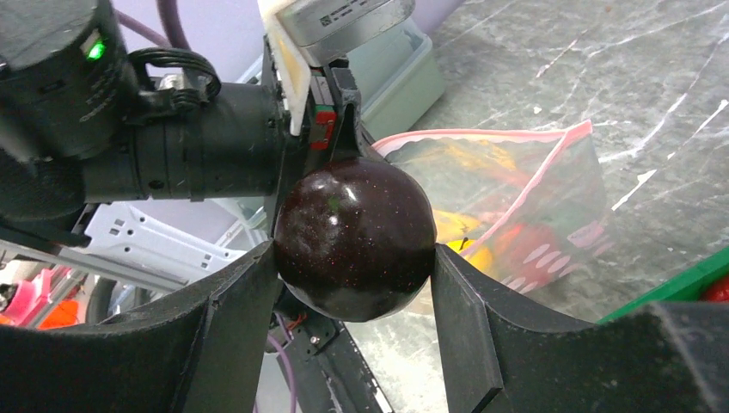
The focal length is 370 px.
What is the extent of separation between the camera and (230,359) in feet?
0.314

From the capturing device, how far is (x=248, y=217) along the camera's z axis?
60.8 centimetres

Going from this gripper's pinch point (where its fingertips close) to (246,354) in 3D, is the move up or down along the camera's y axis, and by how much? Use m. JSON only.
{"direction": "down", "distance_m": 0.025}

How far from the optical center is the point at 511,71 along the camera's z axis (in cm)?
61.6

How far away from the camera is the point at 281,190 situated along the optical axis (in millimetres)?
178

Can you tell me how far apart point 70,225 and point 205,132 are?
0.299m

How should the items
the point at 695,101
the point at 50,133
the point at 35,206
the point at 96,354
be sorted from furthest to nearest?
the point at 695,101 > the point at 35,206 > the point at 50,133 > the point at 96,354

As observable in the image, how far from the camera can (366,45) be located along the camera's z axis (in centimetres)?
55.2

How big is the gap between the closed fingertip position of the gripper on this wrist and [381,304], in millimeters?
25

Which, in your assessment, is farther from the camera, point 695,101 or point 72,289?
point 72,289

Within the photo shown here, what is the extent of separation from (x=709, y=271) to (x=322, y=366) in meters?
0.469

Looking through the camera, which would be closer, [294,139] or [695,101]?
[294,139]

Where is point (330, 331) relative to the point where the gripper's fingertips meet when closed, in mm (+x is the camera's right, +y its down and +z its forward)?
(-56, 173, 416)

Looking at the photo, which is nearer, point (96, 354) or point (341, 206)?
point (96, 354)

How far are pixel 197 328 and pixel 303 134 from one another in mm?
93

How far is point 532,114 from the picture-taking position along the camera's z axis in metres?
0.559

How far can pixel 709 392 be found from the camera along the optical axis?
3.2cm

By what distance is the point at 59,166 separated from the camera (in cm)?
13.2

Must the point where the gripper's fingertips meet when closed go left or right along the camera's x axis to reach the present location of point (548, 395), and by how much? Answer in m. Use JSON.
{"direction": "right", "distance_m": 0.033}

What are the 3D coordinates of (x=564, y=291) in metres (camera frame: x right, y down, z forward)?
(0.224, 0.100, 0.430)

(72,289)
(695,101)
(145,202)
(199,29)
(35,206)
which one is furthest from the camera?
(72,289)

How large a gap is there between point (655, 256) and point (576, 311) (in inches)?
3.99

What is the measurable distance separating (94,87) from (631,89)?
0.593 metres

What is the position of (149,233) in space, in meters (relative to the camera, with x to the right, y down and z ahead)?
(-0.252, 0.033, 0.420)

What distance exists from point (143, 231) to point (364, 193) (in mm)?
383

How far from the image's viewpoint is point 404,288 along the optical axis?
0.134m

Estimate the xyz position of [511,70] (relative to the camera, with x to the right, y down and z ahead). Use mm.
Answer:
(234, -222, 617)
